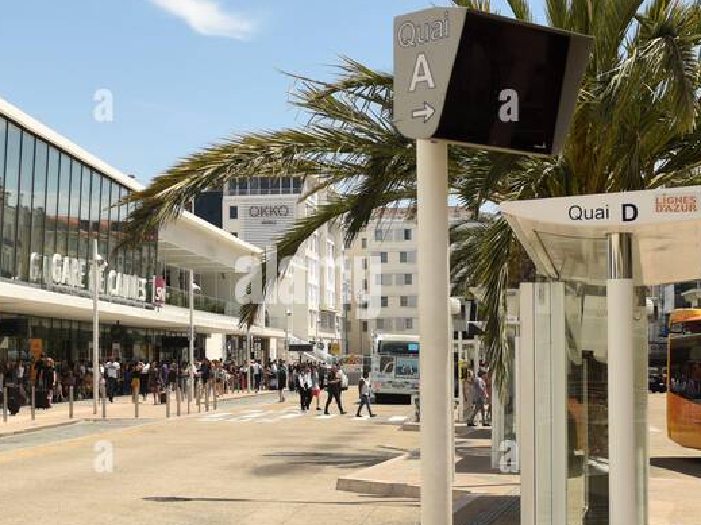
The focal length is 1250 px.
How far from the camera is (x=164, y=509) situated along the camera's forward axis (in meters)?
14.9

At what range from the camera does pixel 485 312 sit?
12.0 m

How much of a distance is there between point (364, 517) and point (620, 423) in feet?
30.1

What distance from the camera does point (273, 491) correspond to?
17218 millimetres

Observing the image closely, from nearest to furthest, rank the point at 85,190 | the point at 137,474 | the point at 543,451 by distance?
the point at 543,451, the point at 137,474, the point at 85,190

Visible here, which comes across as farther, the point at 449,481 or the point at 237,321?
the point at 237,321

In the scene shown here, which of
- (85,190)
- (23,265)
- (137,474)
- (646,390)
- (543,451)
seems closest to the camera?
(543,451)

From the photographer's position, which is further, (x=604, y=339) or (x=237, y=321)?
(x=237, y=321)

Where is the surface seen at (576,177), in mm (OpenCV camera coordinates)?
(1886, -703, 10596)

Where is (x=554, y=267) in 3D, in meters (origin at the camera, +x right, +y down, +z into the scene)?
(1.10, 0.03, 6.77)

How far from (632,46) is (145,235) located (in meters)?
4.41

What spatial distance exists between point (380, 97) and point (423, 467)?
8.75m

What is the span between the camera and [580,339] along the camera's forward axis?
20.5ft

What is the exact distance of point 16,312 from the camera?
45.7 meters

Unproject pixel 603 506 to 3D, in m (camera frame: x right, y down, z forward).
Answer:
(1.25, 1.22, 6.17)

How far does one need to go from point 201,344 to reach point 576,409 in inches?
2722

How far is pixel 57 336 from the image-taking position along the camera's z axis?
5180 centimetres

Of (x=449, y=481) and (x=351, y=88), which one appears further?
(x=351, y=88)

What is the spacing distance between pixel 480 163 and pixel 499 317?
1.63 meters

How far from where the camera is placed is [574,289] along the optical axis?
656 centimetres

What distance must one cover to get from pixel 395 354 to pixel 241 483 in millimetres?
32550

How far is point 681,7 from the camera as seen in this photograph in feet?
37.6

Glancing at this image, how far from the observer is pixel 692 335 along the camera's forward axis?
24.4 metres
